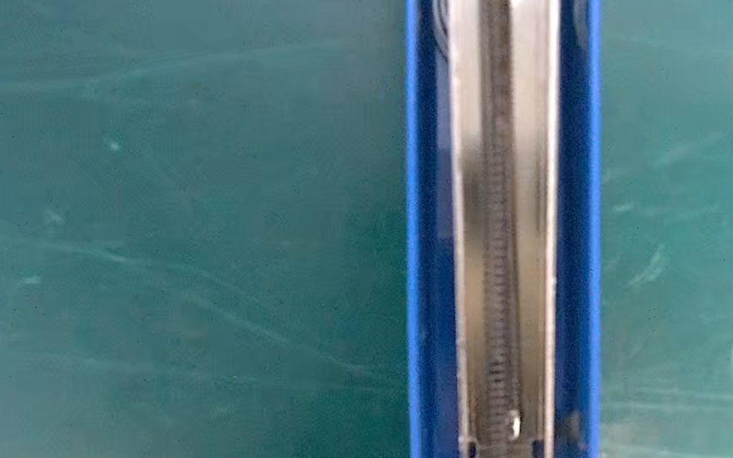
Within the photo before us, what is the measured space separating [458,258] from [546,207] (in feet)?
0.052

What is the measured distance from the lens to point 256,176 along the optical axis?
0.100 meters

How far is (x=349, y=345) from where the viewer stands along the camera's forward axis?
9.9 centimetres

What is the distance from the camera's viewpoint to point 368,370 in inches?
3.88

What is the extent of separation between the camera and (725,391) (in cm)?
9.3

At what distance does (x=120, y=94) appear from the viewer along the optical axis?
0.101 m

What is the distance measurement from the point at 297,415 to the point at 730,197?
8.4 cm

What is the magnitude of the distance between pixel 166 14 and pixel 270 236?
0.109ft

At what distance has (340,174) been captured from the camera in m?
0.099

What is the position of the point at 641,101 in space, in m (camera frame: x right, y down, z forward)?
(0.047, -0.020, 0.095)

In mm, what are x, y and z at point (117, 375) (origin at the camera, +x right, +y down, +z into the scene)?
(-39, 23, 102)

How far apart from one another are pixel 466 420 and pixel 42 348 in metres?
0.068

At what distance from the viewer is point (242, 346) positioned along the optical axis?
10.0 centimetres

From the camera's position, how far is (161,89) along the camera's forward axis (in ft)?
0.331

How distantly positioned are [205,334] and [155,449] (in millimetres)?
20

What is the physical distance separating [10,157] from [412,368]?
0.067 meters

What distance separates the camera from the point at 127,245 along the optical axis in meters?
0.101

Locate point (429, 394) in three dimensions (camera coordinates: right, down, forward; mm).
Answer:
(11, 26, 92)
